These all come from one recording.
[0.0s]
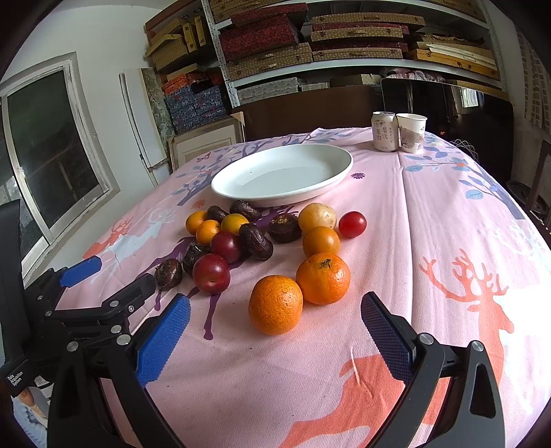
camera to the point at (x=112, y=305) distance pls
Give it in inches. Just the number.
3.9

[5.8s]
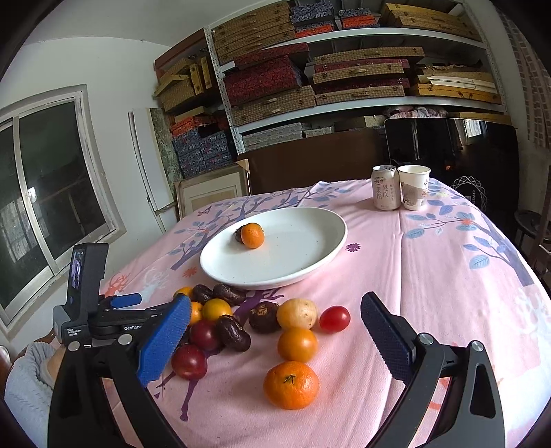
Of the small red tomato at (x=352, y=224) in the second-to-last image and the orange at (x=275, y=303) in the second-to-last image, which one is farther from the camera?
small red tomato

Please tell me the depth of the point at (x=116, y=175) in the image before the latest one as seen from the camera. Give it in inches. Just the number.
42.0

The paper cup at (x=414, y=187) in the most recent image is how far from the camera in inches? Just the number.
13.7

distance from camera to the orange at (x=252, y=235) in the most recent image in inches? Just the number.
14.9

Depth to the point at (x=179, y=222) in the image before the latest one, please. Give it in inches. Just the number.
14.1

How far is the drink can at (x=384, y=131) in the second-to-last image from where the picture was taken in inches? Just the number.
15.2

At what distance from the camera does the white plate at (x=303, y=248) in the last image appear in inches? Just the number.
14.2

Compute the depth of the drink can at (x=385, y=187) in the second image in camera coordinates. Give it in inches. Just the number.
15.3

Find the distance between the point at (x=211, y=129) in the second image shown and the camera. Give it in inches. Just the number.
59.1

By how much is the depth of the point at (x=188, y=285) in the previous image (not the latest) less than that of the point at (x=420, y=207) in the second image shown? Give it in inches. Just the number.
5.4

